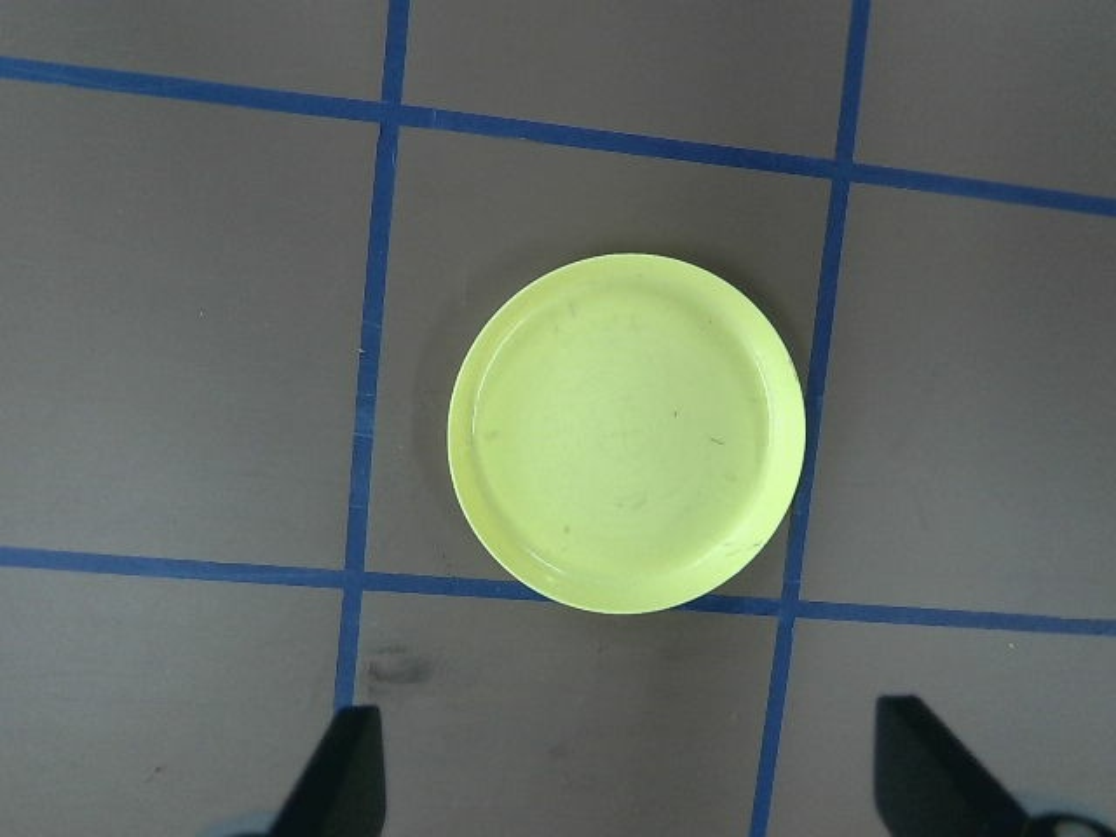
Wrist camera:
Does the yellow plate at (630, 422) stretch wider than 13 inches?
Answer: No
